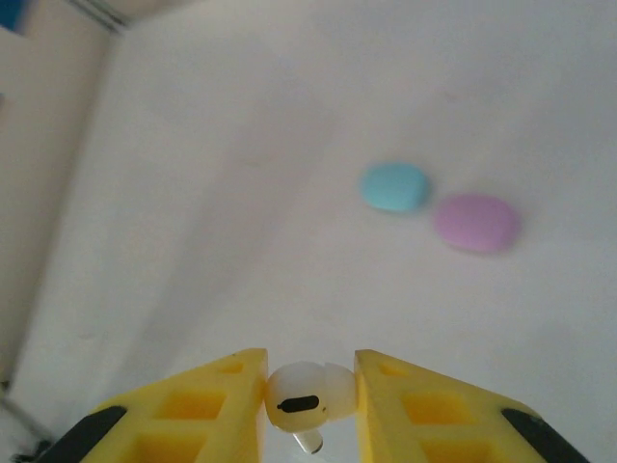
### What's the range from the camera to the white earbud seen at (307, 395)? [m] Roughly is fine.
0.08 m

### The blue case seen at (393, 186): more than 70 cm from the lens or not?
No

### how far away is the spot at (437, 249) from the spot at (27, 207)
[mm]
725 mm

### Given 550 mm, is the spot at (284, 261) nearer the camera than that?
Yes

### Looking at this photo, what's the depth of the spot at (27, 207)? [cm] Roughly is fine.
69 cm

